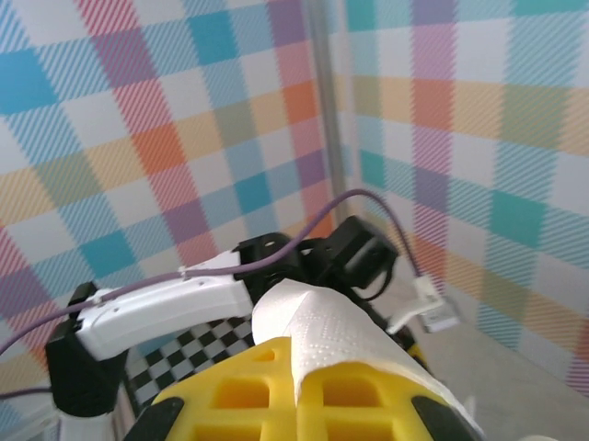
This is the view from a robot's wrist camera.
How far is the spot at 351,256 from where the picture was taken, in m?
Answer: 0.391 m
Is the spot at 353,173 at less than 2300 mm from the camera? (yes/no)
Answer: Yes
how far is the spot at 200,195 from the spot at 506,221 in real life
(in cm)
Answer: 61.1 cm
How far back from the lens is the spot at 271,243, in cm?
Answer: 40.7 cm
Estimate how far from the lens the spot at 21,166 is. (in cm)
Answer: 62.7 cm
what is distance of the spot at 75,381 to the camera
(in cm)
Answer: 37.8 cm
